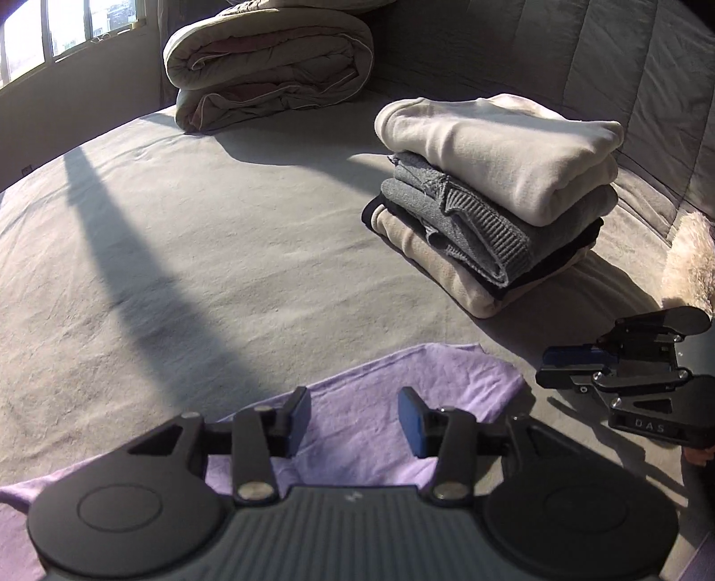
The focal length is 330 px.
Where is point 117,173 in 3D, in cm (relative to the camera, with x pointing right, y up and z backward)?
(-46.3, 27.9, -49.3)

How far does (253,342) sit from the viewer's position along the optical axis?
0.24m

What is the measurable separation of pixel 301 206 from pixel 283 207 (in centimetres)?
2.1

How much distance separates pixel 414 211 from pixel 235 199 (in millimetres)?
239

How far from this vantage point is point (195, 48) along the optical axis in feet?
1.53

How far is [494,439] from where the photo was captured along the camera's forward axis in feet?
0.29

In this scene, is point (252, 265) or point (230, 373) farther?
point (252, 265)

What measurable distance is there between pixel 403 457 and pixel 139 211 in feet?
1.44

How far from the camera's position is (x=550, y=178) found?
16.1cm

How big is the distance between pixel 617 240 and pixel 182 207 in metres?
0.58

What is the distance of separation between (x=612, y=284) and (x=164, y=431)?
0.41m

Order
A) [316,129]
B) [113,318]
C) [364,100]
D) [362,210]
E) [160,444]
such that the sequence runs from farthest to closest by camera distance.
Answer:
1. [364,100]
2. [316,129]
3. [362,210]
4. [113,318]
5. [160,444]

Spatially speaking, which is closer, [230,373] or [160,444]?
[160,444]

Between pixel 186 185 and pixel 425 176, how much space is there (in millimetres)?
359

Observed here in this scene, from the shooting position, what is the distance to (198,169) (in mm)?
453

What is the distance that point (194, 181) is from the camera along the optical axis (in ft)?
1.39

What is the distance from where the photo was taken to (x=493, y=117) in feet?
0.77

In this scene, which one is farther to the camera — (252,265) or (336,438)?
(252,265)

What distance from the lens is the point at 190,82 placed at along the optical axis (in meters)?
0.51

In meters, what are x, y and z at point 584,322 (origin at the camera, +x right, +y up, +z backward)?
(0.216, -0.007, -0.258)

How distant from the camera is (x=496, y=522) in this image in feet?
0.16

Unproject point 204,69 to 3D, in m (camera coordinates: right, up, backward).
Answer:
(-0.312, 0.516, -0.508)

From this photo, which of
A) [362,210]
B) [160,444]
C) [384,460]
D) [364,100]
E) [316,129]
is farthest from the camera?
[364,100]
